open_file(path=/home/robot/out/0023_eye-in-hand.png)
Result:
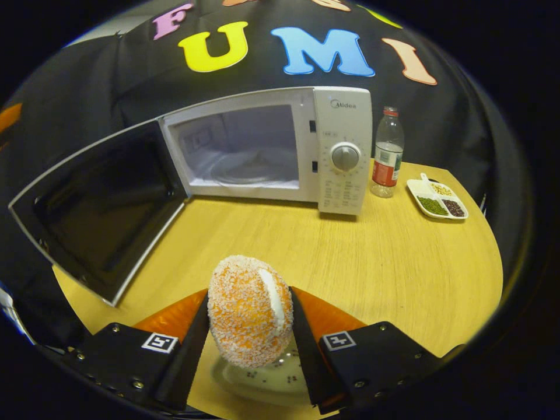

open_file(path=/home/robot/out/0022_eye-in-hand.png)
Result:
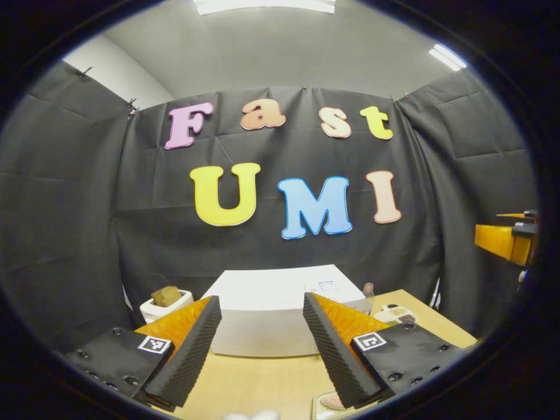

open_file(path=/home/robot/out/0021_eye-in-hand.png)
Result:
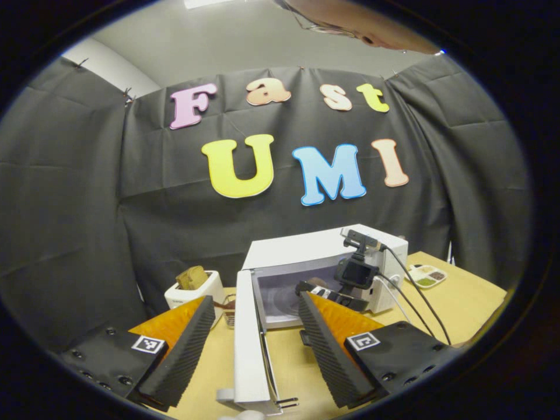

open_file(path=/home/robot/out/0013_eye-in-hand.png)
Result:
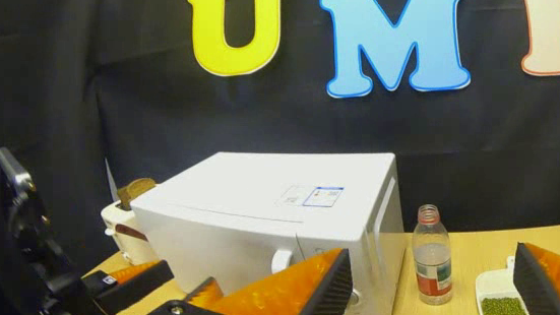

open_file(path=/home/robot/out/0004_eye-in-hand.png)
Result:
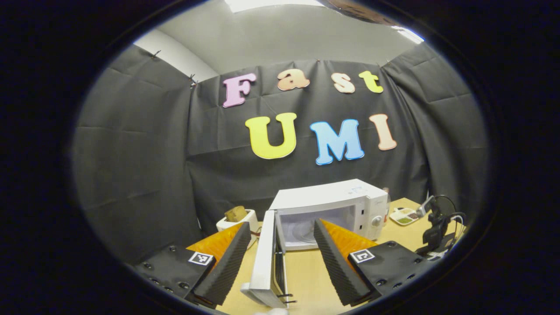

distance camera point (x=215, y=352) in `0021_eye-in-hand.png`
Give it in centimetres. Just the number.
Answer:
35.3
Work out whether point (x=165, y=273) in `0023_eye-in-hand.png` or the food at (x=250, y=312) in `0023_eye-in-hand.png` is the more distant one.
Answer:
point (x=165, y=273) in `0023_eye-in-hand.png`
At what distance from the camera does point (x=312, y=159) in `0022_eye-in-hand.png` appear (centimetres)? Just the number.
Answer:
92.6
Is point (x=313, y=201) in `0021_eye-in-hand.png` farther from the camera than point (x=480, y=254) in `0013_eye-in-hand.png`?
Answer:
Yes
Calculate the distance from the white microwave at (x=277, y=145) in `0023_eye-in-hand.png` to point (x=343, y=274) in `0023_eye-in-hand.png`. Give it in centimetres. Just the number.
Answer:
37.0
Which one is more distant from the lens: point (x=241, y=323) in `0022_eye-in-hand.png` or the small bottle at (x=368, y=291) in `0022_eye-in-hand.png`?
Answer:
small bottle at (x=368, y=291) in `0022_eye-in-hand.png`
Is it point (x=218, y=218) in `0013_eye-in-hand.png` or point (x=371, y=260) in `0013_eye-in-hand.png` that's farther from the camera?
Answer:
point (x=218, y=218) in `0013_eye-in-hand.png`
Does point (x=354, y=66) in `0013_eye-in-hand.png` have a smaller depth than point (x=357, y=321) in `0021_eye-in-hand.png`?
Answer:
No
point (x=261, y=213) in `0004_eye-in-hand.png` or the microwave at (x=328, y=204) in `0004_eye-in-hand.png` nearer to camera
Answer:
microwave at (x=328, y=204) in `0004_eye-in-hand.png`
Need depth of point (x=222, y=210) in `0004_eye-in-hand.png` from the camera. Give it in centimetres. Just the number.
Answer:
85.9
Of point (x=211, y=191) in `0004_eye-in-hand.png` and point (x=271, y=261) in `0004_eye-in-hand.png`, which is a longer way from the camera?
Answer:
point (x=211, y=191) in `0004_eye-in-hand.png`
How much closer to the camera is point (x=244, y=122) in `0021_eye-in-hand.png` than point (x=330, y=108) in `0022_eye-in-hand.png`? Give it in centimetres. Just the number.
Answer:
12.9
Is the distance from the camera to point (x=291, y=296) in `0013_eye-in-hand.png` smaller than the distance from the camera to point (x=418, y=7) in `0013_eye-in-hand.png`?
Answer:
Yes
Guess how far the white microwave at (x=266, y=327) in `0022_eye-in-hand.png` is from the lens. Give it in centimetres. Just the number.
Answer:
38.6
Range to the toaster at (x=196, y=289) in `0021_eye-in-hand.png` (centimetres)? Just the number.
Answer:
48.7
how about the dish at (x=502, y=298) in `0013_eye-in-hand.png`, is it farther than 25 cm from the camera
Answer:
Yes
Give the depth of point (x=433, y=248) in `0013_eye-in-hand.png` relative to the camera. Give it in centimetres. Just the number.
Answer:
40.2
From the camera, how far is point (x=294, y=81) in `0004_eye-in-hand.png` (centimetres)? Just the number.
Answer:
94.8
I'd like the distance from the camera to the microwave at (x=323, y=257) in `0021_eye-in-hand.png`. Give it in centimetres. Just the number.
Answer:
42.7
